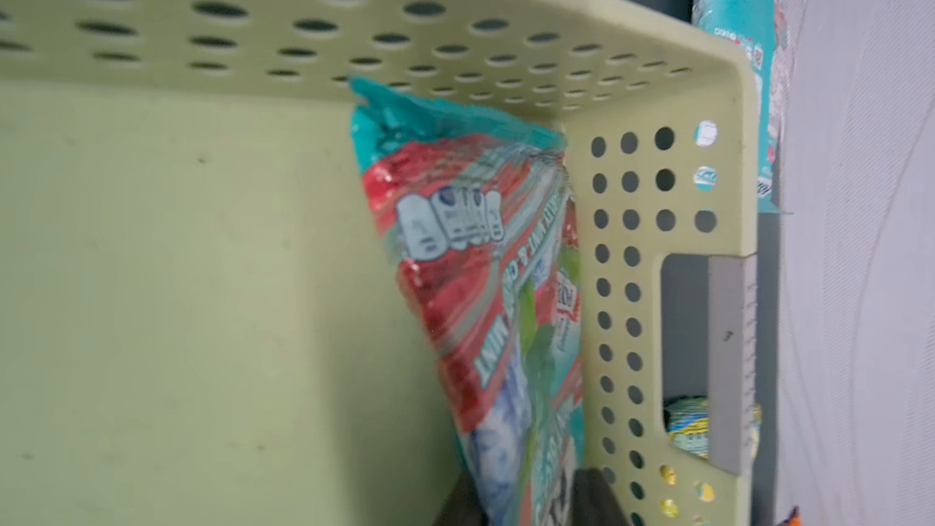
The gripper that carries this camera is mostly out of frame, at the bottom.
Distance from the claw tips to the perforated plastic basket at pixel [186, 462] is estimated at 4 in.
